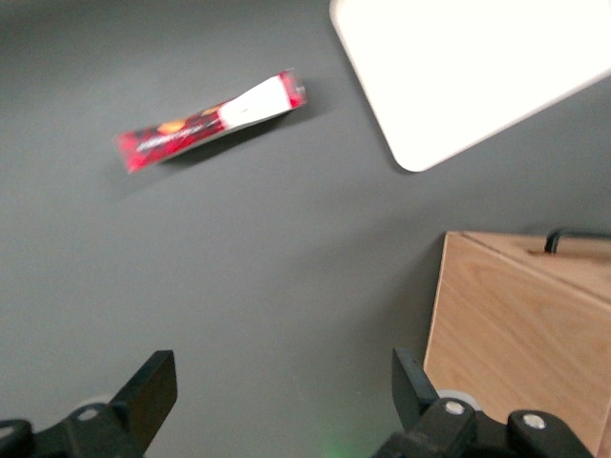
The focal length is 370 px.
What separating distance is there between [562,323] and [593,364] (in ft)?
0.135

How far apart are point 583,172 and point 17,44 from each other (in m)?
0.811

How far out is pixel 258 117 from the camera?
0.413 m

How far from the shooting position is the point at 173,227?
1.736ft

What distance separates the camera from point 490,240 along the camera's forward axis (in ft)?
1.709

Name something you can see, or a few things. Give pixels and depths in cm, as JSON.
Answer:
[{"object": "wooden two-drawer cabinet", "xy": [520, 325], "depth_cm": 39.0}, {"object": "cream tray", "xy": [478, 66], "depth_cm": 51.9}, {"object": "red cookie box", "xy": [209, 120], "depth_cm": 39.9}]

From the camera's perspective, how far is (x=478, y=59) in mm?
517

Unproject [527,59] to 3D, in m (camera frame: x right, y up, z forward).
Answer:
(0.312, 0.248, 0.523)

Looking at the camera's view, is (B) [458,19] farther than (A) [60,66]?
Yes

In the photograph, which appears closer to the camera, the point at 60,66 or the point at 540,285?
the point at 540,285

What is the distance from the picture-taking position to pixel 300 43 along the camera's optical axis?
0.492 m

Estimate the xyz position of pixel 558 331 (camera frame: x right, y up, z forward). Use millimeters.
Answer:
(231, -90, 340)

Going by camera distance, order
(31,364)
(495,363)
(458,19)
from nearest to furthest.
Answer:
(495,363) → (458,19) → (31,364)

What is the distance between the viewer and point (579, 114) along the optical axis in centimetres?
55.4

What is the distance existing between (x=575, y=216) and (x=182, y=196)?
2.016 feet

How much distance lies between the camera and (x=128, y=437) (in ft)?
0.289

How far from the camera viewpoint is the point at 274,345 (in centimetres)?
59.2

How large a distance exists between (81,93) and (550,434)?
1.872ft
